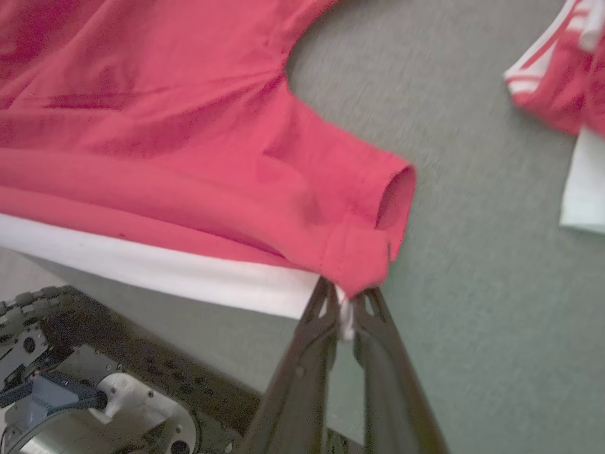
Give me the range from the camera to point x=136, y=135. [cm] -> 21.2 cm.
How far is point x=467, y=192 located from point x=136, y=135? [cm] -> 20.6 cm.
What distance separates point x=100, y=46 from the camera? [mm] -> 224 mm.
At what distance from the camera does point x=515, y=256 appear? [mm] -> 161 mm.
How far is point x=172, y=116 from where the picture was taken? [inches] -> 8.2 in.
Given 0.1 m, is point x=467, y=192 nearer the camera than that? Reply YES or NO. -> NO.
